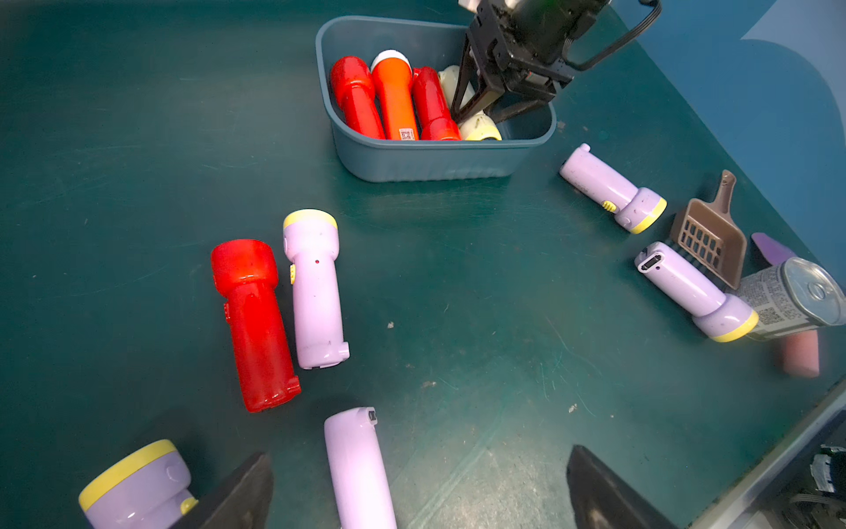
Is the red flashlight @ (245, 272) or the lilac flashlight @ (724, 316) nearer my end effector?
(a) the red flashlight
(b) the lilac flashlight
(a)
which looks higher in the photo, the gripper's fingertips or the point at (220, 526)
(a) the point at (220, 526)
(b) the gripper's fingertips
(b)
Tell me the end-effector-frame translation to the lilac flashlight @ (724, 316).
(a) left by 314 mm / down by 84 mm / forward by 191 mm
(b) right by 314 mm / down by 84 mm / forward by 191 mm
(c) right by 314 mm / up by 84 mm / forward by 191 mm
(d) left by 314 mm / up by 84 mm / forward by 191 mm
(b)
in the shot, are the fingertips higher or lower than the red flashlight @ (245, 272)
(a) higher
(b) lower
(b)
